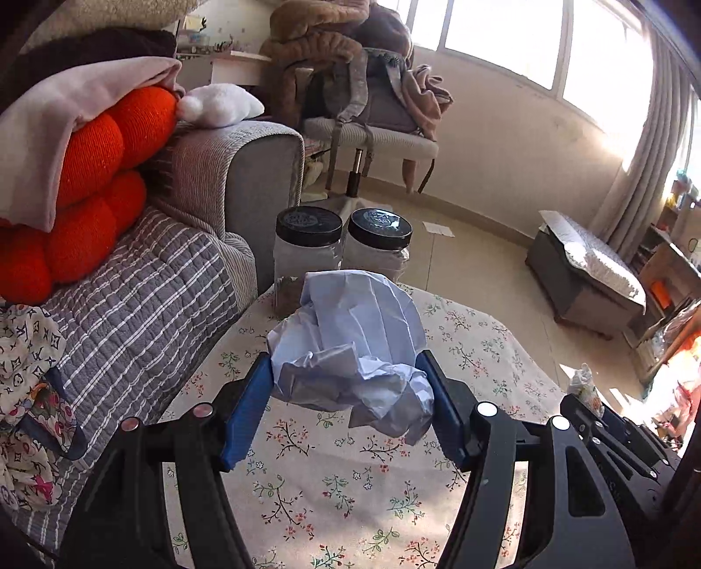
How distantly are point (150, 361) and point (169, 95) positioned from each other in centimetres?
36.4

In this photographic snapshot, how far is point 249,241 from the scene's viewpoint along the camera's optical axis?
409mm

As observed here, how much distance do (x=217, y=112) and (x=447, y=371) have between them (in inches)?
19.84

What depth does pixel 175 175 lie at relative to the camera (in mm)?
316

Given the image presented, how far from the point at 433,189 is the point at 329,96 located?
1005 millimetres

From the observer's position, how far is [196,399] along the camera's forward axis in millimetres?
280

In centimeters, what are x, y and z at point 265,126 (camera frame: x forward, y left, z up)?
(34.3, 12.2, 24.9)

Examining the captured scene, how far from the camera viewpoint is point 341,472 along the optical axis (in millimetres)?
251

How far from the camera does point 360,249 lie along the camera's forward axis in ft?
1.198

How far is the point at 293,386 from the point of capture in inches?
3.91

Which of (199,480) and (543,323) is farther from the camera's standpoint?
(543,323)

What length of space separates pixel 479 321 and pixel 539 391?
0.623 feet

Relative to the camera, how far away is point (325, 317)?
11.3 cm

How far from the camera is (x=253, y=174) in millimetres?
352

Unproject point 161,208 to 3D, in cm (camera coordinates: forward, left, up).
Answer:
(34.0, 29.0, 12.8)

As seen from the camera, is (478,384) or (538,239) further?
(538,239)
